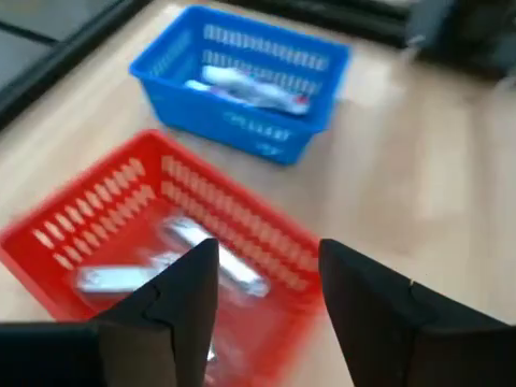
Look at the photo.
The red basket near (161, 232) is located 14.1 centimetres from the end effector's fingertips.
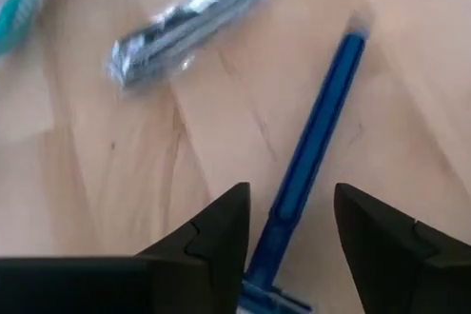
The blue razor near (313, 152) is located 1.9 centimetres from the end effector's fingertips.
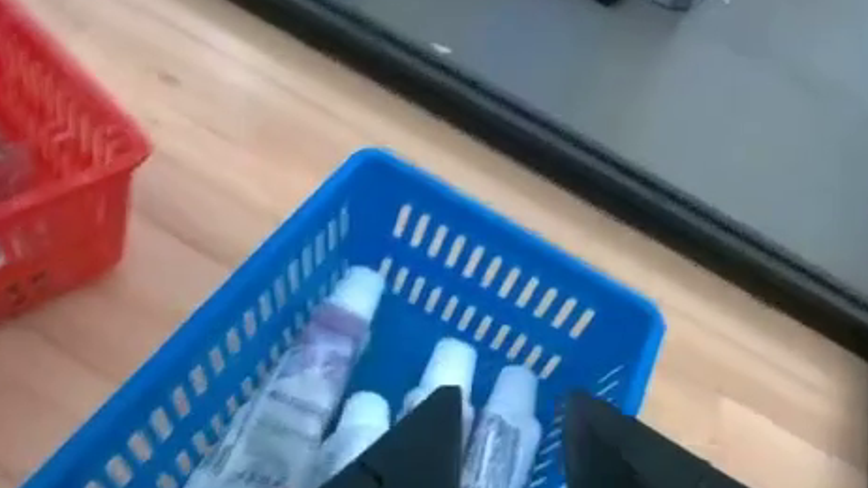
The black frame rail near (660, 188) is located 22.4 centimetres from the end effector's fingertips.
